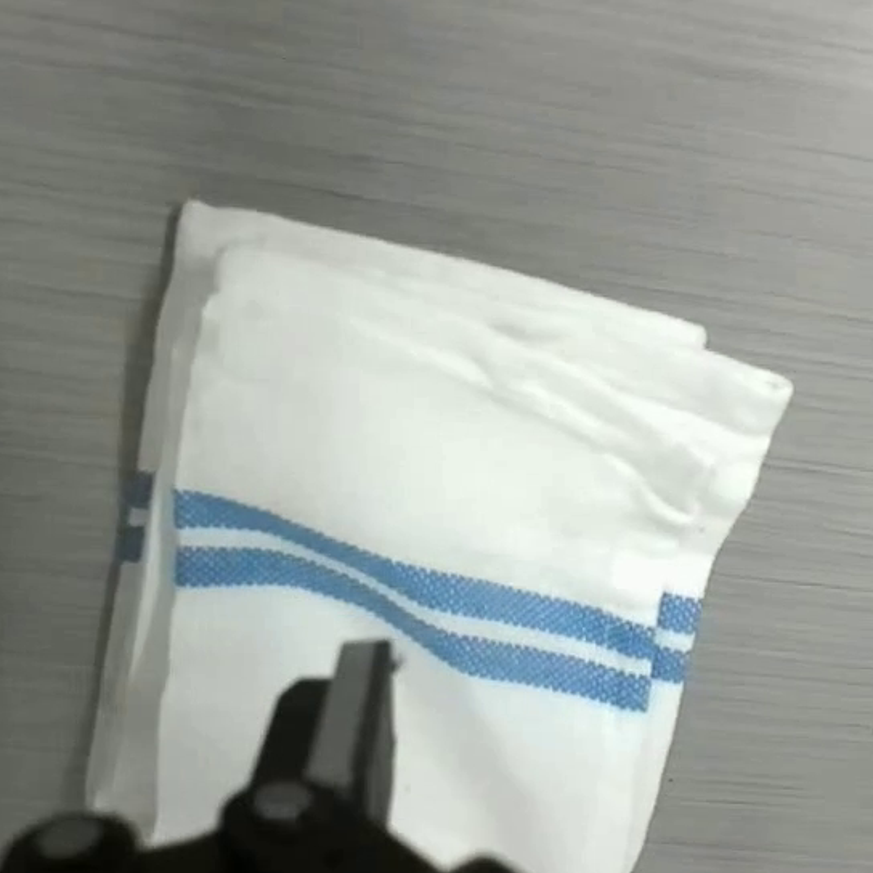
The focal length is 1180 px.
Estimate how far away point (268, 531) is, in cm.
28.5
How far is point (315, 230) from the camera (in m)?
0.28
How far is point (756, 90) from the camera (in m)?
0.28
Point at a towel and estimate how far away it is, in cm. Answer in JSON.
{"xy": [456, 440], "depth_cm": 28.3}
